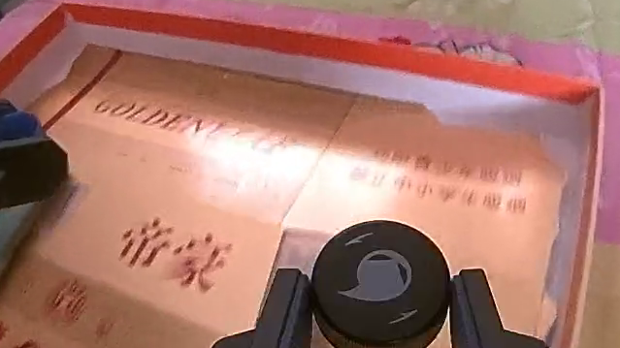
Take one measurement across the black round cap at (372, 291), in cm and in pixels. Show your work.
True size ≈ 2.8 cm
Opposite edges: (311, 291), (449, 291)
Size in the image = 449 − 311 = 138 px
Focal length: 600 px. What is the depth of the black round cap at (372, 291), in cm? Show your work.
Distance = focal length × true size / size in the image = 600 × 2.8 / 138 = 12.2 cm
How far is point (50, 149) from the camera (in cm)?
15.3
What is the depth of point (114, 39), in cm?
31.9
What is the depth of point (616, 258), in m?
0.220
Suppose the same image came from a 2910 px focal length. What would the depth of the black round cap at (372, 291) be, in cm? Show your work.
Distance = focal length × true size / size in the image = 2910 × 2.8 / 138 = 59.0 cm
